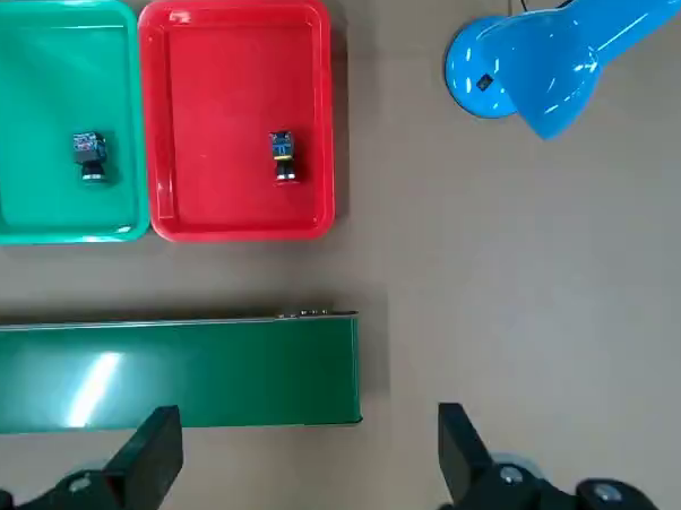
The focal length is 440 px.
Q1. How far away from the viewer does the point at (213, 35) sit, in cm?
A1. 62.0 cm

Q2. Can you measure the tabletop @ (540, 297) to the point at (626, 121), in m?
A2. 0.286 m

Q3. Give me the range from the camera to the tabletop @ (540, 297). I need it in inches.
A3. 26.2 in

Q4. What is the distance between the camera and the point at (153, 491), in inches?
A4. 4.7 in

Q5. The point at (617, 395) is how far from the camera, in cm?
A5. 68.1 cm

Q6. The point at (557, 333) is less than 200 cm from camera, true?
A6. yes

